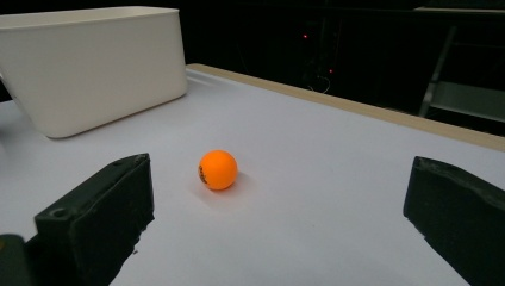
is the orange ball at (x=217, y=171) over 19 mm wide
yes
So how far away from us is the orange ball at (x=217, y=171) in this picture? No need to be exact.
about 248 mm
